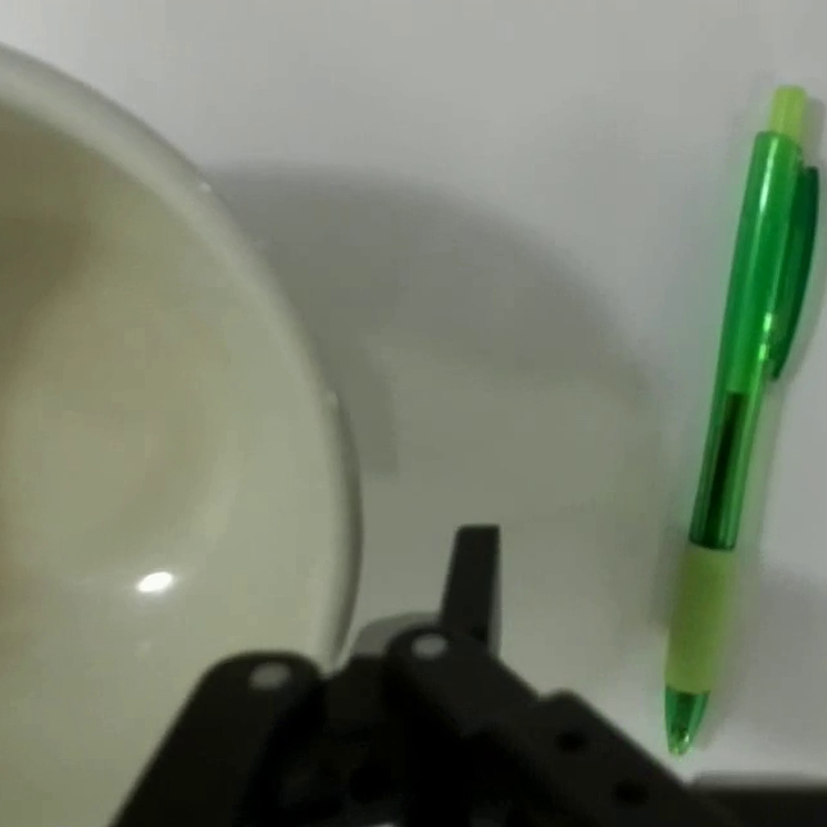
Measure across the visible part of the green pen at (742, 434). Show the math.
True size ≈ 14.2 cm
Endpoints: (688, 749), (802, 88)
Size in pixels = √((802 - 688)² + (749 - 88)²) = 671 px
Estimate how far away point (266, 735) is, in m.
0.099
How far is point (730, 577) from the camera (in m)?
0.205
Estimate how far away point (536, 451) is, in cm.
19.9
